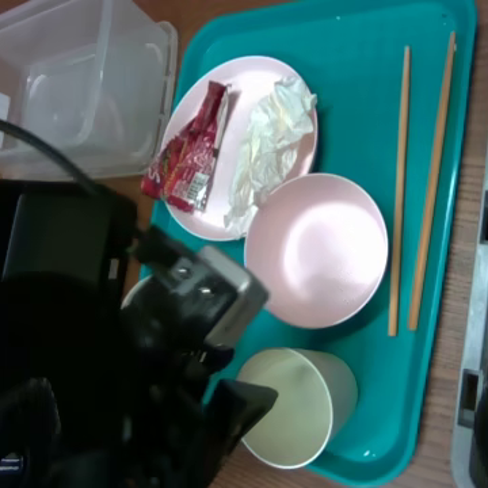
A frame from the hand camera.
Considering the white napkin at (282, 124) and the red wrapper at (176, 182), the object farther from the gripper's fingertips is the red wrapper.
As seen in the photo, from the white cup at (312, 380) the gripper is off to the left.
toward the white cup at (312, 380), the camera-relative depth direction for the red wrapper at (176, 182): closer
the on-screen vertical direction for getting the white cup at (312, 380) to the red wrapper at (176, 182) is up
